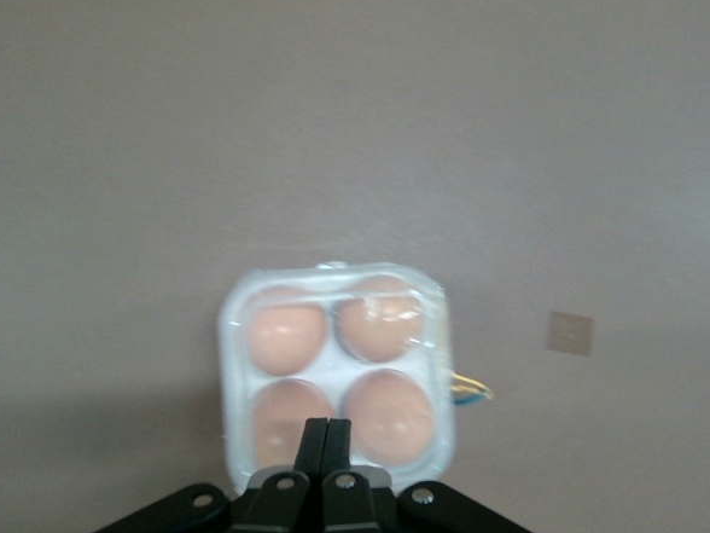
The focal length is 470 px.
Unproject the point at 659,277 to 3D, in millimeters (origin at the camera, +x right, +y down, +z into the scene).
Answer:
(193, 7, 293)

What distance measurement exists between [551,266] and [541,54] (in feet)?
0.443

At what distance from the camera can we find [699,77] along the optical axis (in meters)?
0.312

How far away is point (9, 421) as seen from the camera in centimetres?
22.9

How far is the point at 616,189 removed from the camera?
0.294m

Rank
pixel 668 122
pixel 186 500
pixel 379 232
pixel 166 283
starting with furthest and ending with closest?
pixel 668 122 → pixel 379 232 → pixel 166 283 → pixel 186 500

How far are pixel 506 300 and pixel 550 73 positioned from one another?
148mm

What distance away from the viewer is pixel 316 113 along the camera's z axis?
0.269m

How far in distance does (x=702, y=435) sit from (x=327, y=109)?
30.4cm

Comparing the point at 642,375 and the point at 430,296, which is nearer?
the point at 430,296

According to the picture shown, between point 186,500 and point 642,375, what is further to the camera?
point 642,375

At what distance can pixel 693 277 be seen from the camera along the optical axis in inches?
11.69

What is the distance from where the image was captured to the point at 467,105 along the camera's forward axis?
28.4 cm

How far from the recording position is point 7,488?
8.92 inches

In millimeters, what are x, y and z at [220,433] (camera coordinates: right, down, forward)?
(-70, 87, 244)

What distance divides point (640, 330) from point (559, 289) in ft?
0.196

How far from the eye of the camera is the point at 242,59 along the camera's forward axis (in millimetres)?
265

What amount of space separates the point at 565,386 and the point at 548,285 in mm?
60

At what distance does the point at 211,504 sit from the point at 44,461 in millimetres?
177

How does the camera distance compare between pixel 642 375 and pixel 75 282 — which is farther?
pixel 642 375

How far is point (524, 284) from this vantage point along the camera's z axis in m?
0.279

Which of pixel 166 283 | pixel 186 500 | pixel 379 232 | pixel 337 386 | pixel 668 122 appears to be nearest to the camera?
pixel 186 500

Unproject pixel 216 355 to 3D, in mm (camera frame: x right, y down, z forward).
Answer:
(-73, 47, 248)
